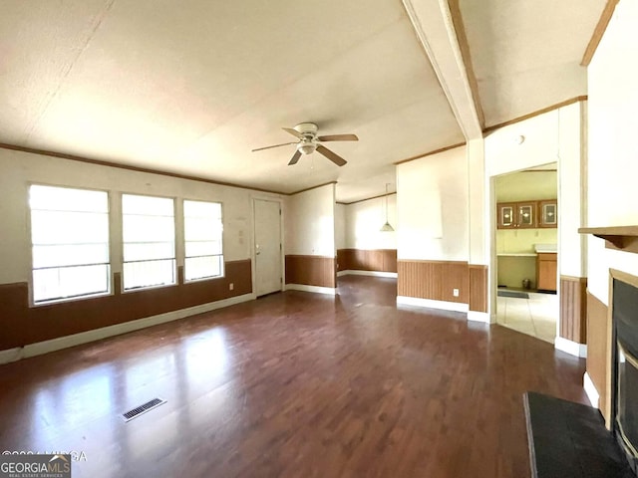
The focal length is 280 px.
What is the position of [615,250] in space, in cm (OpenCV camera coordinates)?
(197, 8, 185)

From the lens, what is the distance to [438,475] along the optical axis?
5.04 ft

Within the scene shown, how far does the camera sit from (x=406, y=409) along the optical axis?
7.01ft

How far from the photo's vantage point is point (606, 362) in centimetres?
193

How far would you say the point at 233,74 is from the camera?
2260 mm

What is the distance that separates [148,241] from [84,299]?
1.13 m

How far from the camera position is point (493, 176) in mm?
3959

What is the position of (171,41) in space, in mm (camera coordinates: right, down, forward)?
(-985, -1325, 1858)

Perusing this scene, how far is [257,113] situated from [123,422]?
292 centimetres

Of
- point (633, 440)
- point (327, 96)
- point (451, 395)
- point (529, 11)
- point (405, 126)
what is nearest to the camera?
point (633, 440)

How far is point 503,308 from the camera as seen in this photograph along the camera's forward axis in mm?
4891

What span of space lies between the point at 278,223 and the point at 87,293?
4.01 m

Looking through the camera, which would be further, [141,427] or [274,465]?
[141,427]

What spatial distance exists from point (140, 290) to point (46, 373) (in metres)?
1.55

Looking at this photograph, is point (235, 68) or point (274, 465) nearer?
point (274, 465)

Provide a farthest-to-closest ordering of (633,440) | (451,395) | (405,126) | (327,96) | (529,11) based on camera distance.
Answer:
1. (405,126)
2. (327,96)
3. (451,395)
4. (529,11)
5. (633,440)

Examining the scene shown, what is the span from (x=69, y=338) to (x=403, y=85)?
4971 millimetres

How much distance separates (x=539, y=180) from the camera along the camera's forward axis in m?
6.07

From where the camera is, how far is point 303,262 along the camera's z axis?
7.05m

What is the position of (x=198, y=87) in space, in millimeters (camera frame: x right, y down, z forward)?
(-1027, -1300, 2373)

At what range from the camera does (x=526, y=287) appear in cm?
629

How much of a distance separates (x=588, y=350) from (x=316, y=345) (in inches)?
104
